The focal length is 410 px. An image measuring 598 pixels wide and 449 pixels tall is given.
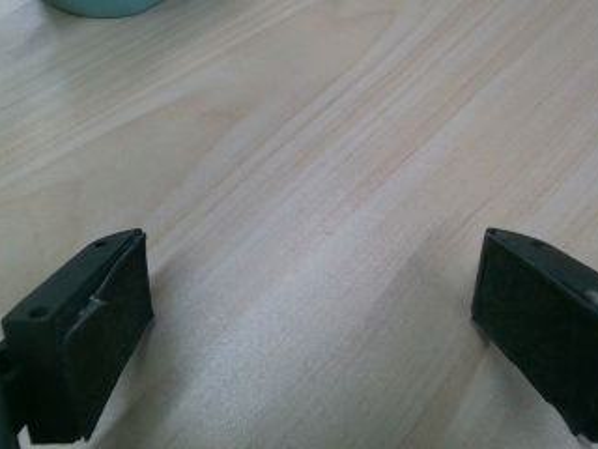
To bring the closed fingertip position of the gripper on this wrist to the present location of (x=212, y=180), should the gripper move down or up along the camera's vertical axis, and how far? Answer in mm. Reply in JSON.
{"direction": "up", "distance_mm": 21}

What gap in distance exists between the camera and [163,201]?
11.7cm

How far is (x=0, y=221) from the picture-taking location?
0.111 metres

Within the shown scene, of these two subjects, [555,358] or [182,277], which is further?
[182,277]

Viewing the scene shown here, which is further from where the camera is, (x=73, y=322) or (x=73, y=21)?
(x=73, y=21)

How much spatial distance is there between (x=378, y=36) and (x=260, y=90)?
0.053 metres

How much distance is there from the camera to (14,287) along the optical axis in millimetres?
102

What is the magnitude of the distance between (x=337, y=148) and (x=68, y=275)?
88mm

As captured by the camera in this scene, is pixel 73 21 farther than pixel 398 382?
Yes

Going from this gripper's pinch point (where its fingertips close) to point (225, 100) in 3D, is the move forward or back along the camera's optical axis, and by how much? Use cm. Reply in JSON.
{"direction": "forward", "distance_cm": 2.3}

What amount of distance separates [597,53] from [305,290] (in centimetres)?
14.4

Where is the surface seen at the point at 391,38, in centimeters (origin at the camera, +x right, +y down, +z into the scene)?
(3.5, -7.1, 15.7)

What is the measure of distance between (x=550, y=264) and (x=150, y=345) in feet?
0.289

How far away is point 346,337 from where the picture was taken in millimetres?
103

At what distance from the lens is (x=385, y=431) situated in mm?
94

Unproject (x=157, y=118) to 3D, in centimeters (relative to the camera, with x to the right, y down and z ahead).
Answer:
(-4.7, -3.5, 13.2)

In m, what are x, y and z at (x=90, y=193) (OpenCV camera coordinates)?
(-0.062, -0.009, 0.117)

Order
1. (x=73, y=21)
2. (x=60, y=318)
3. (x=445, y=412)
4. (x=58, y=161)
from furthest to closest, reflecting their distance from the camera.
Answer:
(x=73, y=21)
(x=58, y=161)
(x=445, y=412)
(x=60, y=318)

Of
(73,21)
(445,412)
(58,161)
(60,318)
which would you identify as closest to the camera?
(60,318)

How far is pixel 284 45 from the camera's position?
0.152m

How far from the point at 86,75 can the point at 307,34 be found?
0.082 m

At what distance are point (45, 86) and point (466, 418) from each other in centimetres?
16.2

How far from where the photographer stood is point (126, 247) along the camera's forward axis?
80mm

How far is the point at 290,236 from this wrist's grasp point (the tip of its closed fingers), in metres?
0.006

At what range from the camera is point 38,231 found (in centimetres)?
11.0

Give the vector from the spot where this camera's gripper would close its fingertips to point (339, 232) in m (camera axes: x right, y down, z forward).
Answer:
(0.009, -0.005, 0.003)

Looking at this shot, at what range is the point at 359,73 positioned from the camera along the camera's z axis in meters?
0.147
